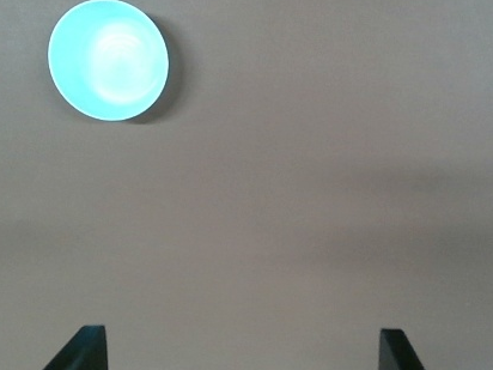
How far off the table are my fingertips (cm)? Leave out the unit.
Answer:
37.4
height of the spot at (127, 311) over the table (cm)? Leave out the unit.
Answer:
0.0
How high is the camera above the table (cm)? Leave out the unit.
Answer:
52.3
